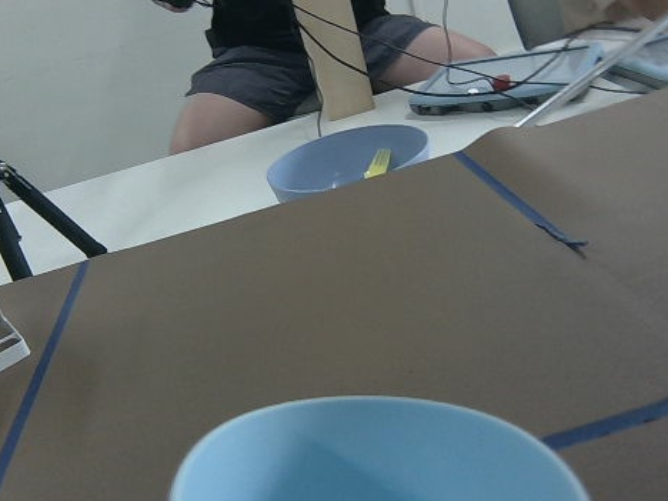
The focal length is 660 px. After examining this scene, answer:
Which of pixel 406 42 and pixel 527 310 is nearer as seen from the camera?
pixel 527 310

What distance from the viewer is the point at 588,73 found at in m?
0.99

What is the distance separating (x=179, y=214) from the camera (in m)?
1.01

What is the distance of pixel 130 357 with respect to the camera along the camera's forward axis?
48.8cm

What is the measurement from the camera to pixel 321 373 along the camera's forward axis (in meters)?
0.42

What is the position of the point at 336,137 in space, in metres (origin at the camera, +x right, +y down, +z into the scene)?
(0.003, -0.147, 0.859)

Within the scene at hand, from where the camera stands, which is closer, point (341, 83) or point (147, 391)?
point (147, 391)

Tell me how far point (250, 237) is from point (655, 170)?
35.4 centimetres

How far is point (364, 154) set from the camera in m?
0.85

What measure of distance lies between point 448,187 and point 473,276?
0.16m

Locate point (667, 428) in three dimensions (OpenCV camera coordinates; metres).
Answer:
(0.156, 0.083, 0.319)

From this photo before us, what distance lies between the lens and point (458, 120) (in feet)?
3.55

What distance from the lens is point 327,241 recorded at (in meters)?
0.58

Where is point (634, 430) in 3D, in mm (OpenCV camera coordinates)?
(142, 85, 323)

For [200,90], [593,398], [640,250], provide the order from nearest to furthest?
[593,398] < [640,250] < [200,90]

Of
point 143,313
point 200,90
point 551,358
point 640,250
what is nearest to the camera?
point 551,358

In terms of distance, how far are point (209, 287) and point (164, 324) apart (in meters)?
0.05

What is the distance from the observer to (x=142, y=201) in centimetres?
111.2

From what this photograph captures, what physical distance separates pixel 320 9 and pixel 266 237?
0.70 meters

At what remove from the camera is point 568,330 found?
40.0 cm

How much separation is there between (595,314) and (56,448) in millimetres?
340

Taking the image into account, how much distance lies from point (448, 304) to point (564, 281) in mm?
76

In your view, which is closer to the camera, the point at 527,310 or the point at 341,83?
the point at 527,310
